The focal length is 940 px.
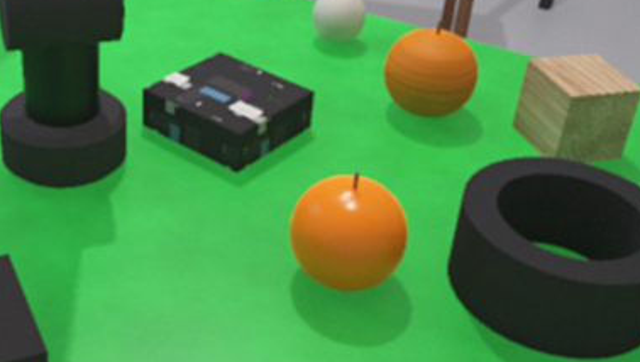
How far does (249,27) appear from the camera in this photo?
76.7 centimetres

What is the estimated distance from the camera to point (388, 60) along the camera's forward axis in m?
0.653

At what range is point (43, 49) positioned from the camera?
0.515 m

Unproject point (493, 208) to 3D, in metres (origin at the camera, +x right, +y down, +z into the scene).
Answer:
(0.089, 0.014, 0.497)

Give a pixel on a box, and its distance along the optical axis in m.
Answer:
(227, 110), 0.591 m

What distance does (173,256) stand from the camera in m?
0.512

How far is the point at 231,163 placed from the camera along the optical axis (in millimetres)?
584

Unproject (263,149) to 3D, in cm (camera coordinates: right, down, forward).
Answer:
(-3.6, -2.0, 60.0)

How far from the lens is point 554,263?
1.524 ft

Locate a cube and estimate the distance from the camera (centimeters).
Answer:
(576, 109), 61.0 centimeters

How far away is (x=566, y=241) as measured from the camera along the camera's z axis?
55.4cm

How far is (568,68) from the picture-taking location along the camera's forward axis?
637 millimetres
